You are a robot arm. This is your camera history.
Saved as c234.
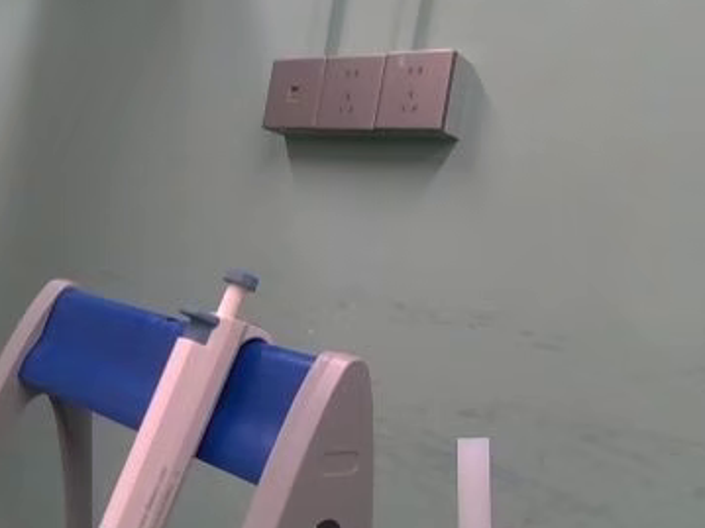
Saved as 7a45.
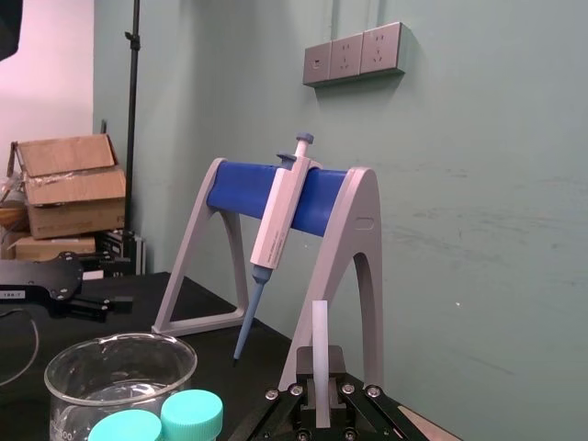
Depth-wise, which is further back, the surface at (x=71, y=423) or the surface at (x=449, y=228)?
The surface at (x=449, y=228) is deeper.
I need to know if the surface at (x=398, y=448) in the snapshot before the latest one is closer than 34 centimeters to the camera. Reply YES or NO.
NO
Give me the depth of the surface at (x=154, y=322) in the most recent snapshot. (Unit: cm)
Approximately 58.6 centimeters.
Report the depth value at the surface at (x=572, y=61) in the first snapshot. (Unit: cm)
Estimated at 75.4 centimeters.
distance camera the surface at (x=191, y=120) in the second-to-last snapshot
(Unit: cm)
About 110.9 centimeters from the camera.
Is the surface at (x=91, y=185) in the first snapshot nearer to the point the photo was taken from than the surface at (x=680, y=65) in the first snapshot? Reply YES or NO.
NO
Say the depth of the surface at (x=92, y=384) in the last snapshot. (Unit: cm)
About 26.5 centimeters from the camera.
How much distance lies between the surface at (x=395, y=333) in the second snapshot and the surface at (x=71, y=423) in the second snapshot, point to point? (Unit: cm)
Around 65.5 centimeters.
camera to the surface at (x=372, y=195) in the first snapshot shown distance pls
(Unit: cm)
I'd estimate 88.7 centimeters.
